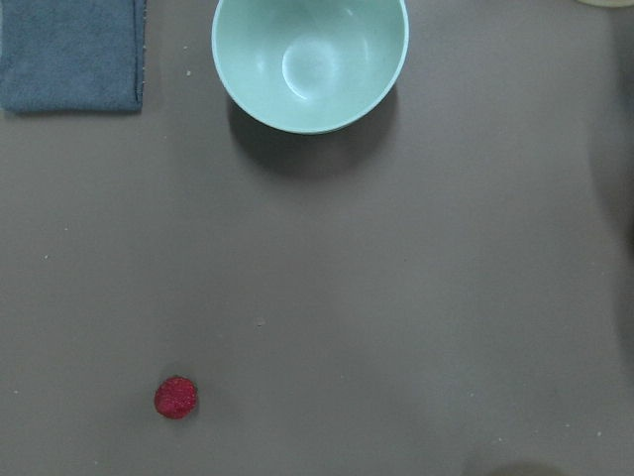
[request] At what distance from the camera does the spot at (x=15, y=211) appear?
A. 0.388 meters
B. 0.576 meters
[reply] A. 0.388 meters
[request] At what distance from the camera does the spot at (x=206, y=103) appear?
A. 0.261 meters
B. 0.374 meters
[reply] B. 0.374 meters
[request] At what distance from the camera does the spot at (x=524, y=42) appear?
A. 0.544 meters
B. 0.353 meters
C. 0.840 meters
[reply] B. 0.353 meters
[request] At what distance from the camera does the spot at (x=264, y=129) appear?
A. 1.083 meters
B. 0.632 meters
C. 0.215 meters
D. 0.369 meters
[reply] D. 0.369 meters
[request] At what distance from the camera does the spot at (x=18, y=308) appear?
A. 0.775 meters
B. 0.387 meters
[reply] B. 0.387 meters
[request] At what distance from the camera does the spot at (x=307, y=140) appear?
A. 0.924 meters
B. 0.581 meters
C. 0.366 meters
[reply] C. 0.366 meters
